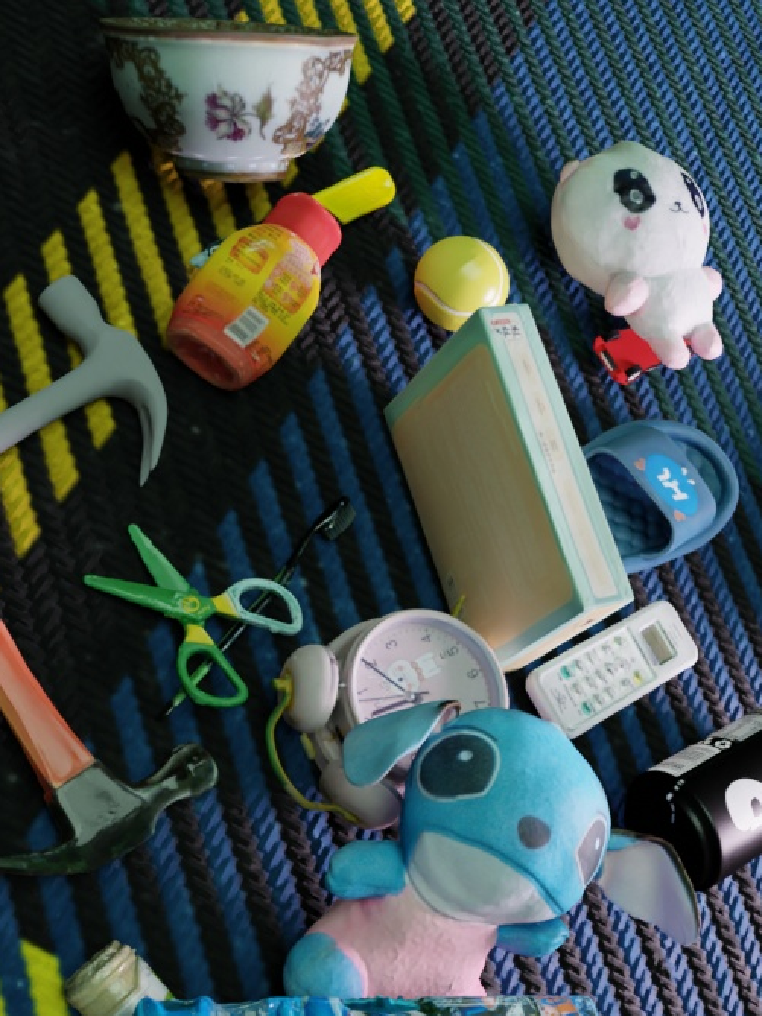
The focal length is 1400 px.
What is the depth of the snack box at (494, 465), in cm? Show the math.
Endpoints: (448, 339), (557, 648)
True size ≈ 20.2 cm
Size in the image = √((557 - 448)² + (648 - 339)²) = 328 px
Depth = focal length × true size / size in the image = 1400 × 20.2 / 328 = 86.2 cm
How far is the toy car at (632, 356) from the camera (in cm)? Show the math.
Endpoints: (599, 336), (629, 384)
True size ≈ 4.3 cm
Size in the image = √((629 - 599)² + (384 - 336)²) = 57 px
Depth = focal length × true size / size in the image = 1400 × 4.3 / 57 = 105.6 cm
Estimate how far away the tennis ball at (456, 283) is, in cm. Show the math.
Endpoints: (417, 303), (501, 256)
True size ≈ 6.6 cm
Size in the image = √((501 - 417)² + (303 - 256)²) = 96 px
Depth = focal length × true size / size in the image = 1400 × 6.6 / 96 = 96.2 cm
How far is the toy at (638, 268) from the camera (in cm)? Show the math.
Endpoints: (662, 153), (662, 364)
True size ≈ 15.5 cm
Size in the image = 364 - 153 = 211 px
Depth = focal length × true size / size in the image = 1400 × 15.5 / 211 = 102.8 cm
